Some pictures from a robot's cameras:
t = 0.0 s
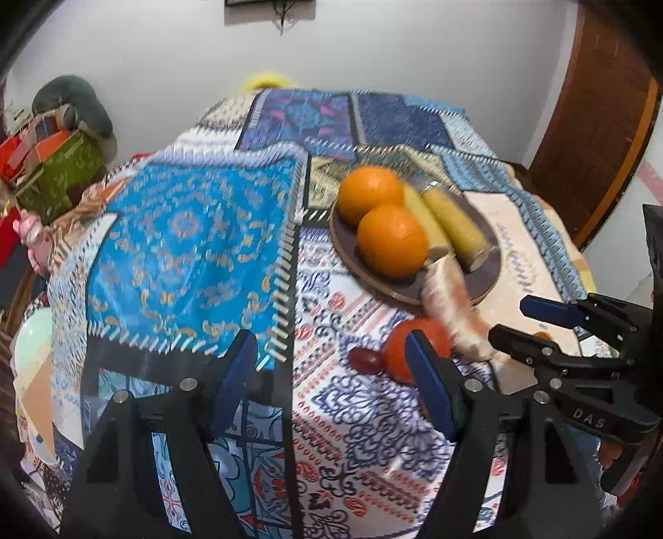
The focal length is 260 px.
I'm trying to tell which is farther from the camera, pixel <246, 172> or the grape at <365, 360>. Pixel <246, 172>
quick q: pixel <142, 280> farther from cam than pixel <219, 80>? No
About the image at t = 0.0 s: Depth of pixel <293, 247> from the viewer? ~23.5 centimeters
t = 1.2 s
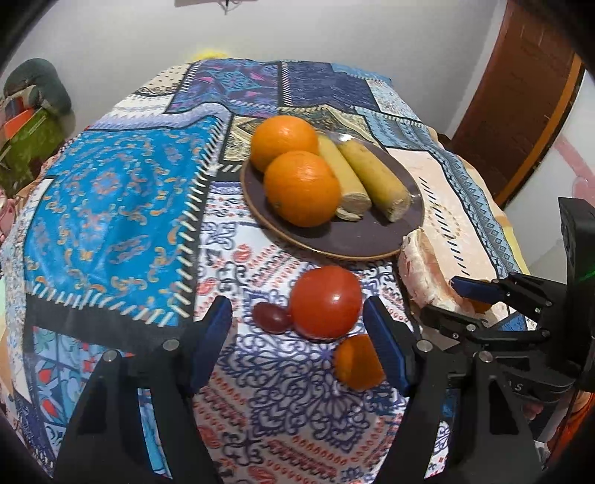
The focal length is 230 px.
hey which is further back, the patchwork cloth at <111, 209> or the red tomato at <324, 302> The patchwork cloth
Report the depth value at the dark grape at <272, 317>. ~14.1 centimeters
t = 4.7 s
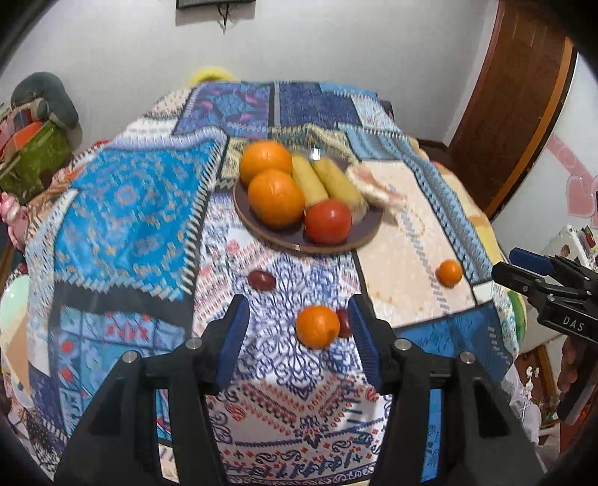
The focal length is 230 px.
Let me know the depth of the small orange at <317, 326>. ~17.0 centimeters
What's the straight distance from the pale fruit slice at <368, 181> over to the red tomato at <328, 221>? ~11.1 centimeters
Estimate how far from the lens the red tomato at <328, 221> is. ~22.1 centimeters
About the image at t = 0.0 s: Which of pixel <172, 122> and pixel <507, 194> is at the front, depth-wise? Pixel <507, 194>
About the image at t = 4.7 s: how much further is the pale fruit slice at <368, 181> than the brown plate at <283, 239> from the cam ~5.1 centimeters
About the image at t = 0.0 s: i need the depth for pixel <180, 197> ~24.4 centimeters
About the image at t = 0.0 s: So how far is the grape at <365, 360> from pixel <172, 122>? ~141.6 centimeters
